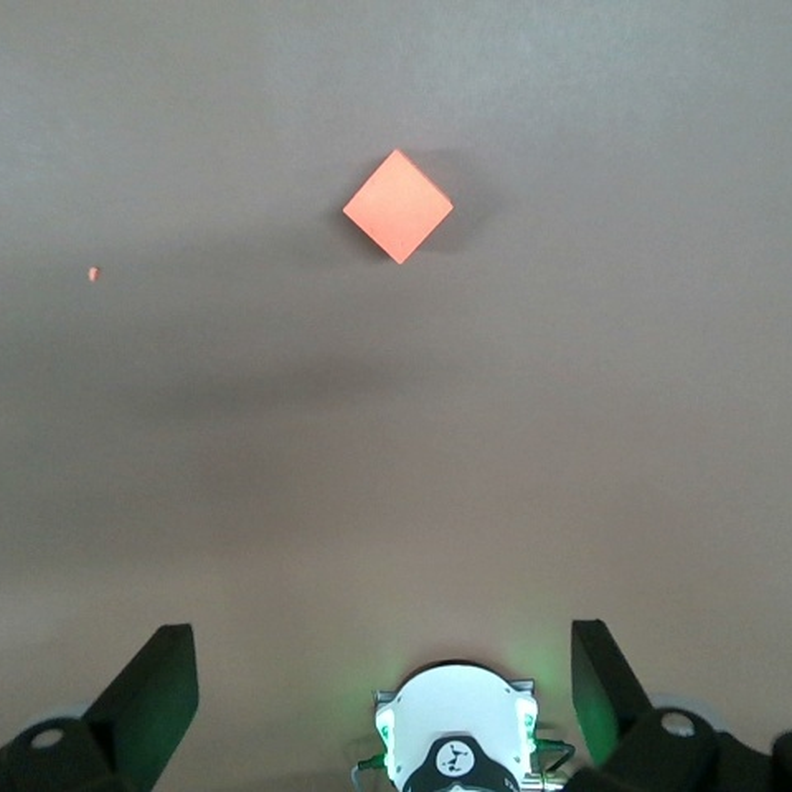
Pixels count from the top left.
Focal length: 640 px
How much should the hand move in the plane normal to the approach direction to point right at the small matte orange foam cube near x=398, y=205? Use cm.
Left 0.7 cm, then up 16.6 cm.

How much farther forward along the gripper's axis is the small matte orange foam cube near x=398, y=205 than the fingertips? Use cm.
33.3 cm.

